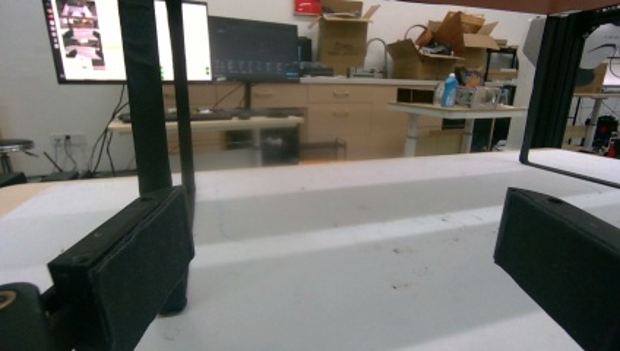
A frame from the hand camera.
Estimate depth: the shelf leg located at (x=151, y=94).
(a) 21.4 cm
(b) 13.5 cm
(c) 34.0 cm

(a)

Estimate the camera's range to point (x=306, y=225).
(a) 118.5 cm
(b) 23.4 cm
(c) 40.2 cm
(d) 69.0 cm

(c)

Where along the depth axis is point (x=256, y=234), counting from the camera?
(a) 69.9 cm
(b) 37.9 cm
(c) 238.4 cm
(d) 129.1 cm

(b)

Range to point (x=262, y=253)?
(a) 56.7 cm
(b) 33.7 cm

(b)

